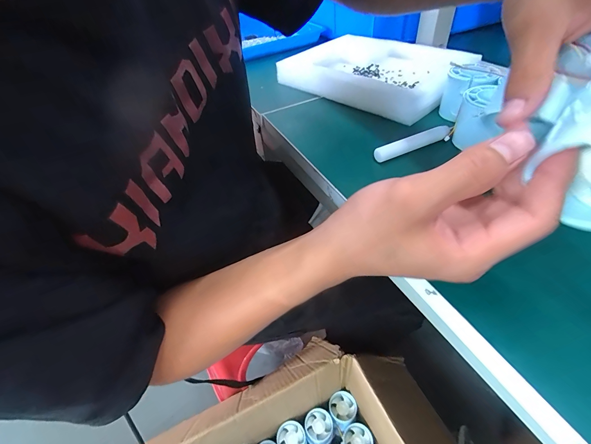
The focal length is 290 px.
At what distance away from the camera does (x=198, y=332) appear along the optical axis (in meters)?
0.23

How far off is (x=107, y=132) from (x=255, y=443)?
0.60m

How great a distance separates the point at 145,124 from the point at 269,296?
138mm

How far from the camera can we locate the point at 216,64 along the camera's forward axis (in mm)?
253

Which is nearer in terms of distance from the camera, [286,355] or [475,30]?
[475,30]

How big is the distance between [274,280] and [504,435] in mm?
824

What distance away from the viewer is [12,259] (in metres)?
0.13

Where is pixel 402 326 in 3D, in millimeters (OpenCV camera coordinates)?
(211, 207, 574)

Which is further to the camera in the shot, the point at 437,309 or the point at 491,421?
the point at 491,421

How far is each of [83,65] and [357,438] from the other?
0.64 metres

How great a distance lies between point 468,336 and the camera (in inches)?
7.60

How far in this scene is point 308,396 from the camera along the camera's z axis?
558mm

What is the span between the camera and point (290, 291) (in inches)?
7.78

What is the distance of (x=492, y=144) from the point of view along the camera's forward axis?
140 mm

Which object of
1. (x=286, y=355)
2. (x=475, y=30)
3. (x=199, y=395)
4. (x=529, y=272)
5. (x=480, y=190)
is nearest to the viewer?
(x=480, y=190)

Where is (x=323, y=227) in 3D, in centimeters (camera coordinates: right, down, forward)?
(1.8, 0.4, 18.5)

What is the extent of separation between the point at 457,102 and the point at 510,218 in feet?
0.84

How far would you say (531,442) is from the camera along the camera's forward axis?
0.62 metres

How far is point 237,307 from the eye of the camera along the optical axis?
0.22 meters

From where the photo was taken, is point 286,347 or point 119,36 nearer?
point 119,36

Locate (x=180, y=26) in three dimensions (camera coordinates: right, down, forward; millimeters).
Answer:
(-84, -143, 212)

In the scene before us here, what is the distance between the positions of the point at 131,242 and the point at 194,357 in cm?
10.6

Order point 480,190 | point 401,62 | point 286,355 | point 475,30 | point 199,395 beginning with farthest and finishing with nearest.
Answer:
point 286,355 → point 199,395 → point 475,30 → point 401,62 → point 480,190
